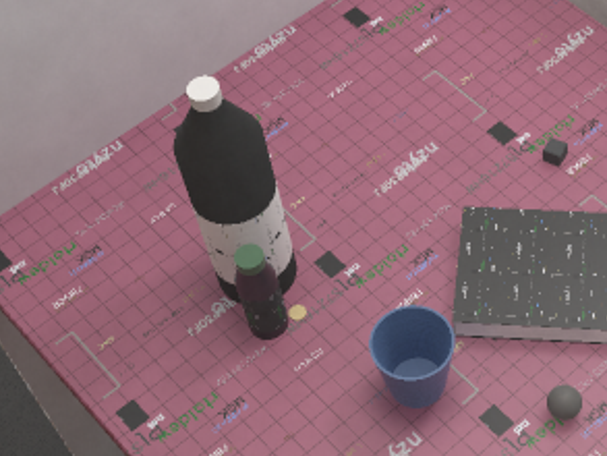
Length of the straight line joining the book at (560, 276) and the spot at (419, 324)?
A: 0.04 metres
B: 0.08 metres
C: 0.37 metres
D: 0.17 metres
D
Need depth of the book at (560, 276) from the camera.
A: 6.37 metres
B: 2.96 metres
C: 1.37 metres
C
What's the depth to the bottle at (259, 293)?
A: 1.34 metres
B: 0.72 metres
A
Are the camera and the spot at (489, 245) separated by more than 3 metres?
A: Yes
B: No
B
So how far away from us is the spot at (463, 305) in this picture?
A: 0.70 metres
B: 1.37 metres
B
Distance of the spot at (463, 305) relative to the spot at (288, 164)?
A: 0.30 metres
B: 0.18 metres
A
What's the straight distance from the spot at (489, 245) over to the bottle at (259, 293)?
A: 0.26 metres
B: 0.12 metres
A
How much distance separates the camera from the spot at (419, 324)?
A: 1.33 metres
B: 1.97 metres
A
